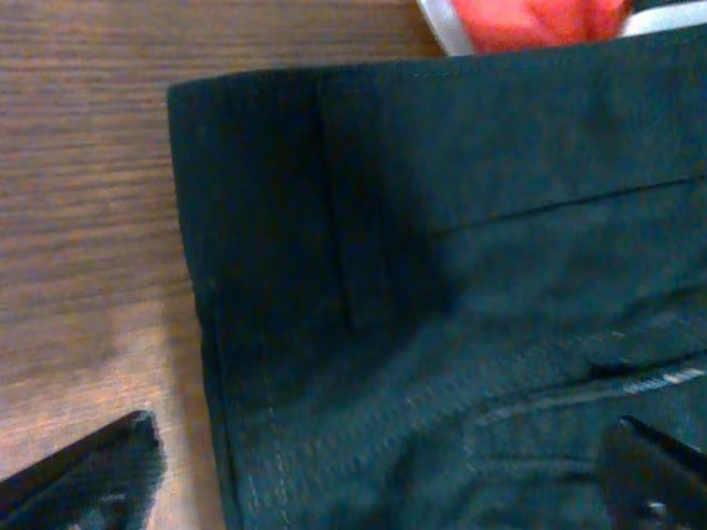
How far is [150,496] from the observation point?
9.4 cm

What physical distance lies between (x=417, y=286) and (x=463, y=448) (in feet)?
0.177

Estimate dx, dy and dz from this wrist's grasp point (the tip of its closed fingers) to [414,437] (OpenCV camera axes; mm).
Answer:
(13, 17, 47)

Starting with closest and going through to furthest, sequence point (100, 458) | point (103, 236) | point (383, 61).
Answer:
1. point (100, 458)
2. point (103, 236)
3. point (383, 61)

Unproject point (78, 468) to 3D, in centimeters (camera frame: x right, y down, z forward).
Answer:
(-4.0, 3.0, 7.2)

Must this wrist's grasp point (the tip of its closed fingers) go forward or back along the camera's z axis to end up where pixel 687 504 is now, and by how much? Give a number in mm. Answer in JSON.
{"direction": "back", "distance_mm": 28}

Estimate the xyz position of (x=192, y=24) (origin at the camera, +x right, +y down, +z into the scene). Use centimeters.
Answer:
(-4.0, -6.0, 12.0)

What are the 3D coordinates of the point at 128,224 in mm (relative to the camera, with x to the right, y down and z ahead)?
(-54, -10, 117)

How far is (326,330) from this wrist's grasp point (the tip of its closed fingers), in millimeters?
43

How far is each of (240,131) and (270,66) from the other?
0.020 meters

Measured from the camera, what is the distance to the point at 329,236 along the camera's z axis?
0.429 ft

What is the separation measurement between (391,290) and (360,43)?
2.78 inches

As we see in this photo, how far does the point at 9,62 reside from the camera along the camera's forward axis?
0.108 m

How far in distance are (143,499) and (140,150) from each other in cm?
7.7

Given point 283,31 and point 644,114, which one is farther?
point 644,114

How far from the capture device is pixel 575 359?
0.158m

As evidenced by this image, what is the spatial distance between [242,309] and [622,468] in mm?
91

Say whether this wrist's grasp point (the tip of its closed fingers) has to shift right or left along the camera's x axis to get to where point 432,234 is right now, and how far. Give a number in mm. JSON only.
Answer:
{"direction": "right", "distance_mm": 18}

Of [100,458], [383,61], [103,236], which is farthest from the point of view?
[383,61]

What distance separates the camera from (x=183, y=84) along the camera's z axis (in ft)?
0.391

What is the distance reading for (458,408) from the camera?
0.146m

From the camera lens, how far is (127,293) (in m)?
0.117

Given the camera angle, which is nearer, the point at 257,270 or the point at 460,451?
the point at 257,270

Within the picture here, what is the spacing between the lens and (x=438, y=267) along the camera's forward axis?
0.464 feet

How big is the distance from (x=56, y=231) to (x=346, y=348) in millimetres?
76

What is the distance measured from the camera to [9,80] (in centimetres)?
10.9

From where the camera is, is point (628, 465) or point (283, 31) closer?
point (628, 465)
